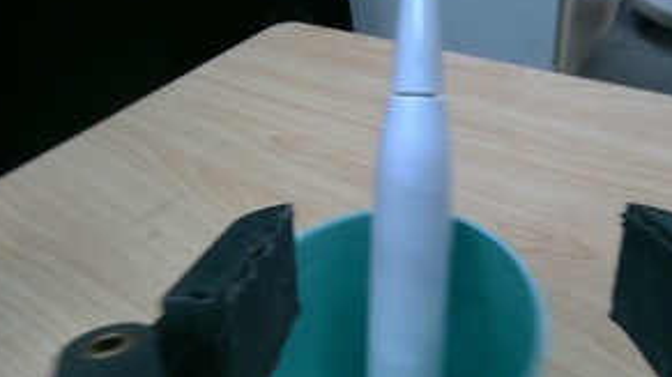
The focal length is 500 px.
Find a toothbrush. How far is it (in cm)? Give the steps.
Position in the image: (413, 214)
Endpoints: (375, 195), (446, 198)
Apparent span = sqrt((446 - 375)**2 + (198 - 195)**2) = 71 px
Real span ~ 2.2 cm
Distance from the camera = focal length * real span / apparent span = 500 * 2.2 / 71 = 15.5 cm
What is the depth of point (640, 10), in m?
1.713
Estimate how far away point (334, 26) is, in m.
1.453
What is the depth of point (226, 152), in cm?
38.2
